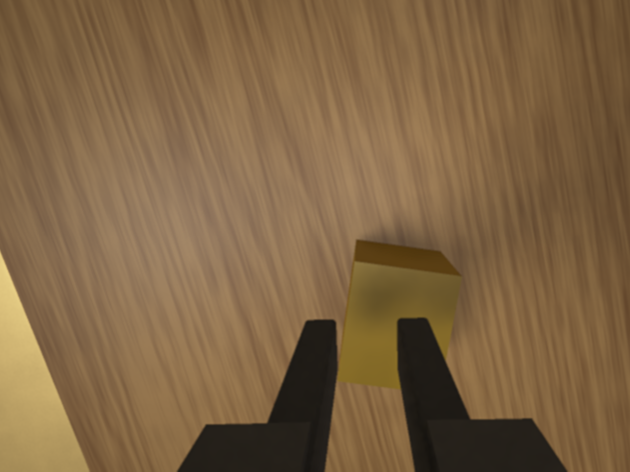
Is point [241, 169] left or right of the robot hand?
left
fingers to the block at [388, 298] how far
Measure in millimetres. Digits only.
36
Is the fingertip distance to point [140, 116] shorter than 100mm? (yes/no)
No.
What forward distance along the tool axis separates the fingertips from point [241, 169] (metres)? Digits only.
0.083
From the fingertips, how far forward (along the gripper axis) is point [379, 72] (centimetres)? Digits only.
8.2
